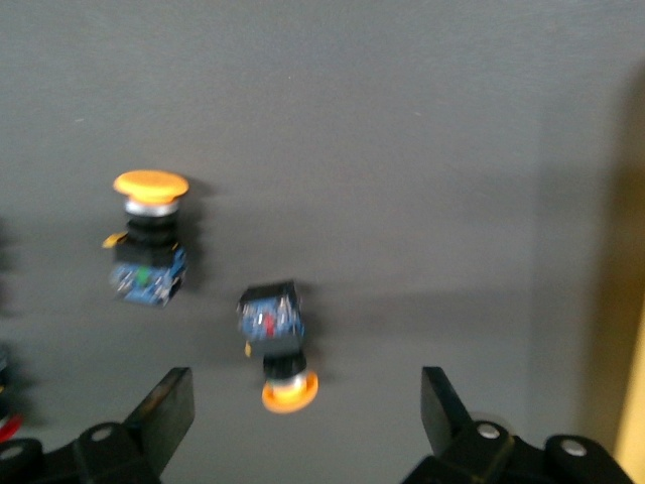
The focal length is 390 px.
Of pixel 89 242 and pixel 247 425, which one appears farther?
pixel 247 425

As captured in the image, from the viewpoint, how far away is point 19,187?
0.832 ft

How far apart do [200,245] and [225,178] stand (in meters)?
0.05

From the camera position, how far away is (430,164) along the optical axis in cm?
23.8

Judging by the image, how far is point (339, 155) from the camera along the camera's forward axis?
9.39 inches

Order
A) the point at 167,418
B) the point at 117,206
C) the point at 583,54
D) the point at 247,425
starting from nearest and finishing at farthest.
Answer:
the point at 167,418
the point at 583,54
the point at 117,206
the point at 247,425

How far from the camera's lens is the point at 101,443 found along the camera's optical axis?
0.330ft

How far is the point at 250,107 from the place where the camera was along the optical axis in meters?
0.23

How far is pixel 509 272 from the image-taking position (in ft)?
0.84

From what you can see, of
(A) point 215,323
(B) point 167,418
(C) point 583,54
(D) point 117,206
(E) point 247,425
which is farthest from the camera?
(E) point 247,425

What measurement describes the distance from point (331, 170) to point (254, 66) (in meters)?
0.07

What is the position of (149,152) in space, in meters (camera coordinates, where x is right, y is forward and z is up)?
(-0.110, 0.243, 0.057)

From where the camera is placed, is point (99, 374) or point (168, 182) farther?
point (99, 374)

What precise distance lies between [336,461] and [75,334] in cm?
22.4

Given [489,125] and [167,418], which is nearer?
[167,418]

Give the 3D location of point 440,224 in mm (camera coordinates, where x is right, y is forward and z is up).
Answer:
(74, 249, 12)

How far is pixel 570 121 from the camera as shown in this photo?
226 mm

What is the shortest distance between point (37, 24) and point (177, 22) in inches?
3.22

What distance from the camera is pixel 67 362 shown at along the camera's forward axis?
0.29 metres

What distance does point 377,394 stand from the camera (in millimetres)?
291

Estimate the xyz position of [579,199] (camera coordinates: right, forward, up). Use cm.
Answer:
(15.7, 23.9, 2.7)

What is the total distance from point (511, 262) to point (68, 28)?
30.4cm

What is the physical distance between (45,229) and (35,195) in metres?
0.02
